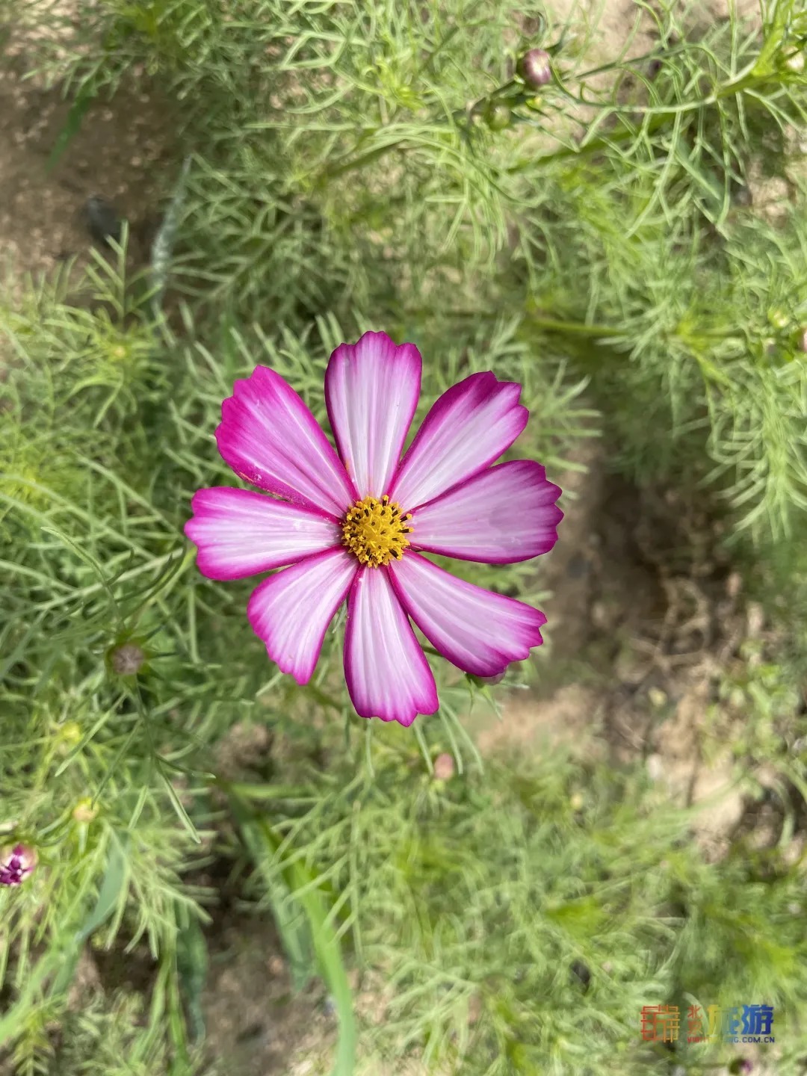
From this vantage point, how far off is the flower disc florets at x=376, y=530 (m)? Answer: Around 0.196 m.
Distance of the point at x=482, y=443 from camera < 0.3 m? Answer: Yes.
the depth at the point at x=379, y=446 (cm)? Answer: Around 20.0 cm.
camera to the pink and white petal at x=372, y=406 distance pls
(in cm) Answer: Around 19.7 cm.
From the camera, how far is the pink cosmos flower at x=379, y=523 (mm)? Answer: Around 197 mm.
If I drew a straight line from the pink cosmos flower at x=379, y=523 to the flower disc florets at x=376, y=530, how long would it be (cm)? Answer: Around 0.2 cm.
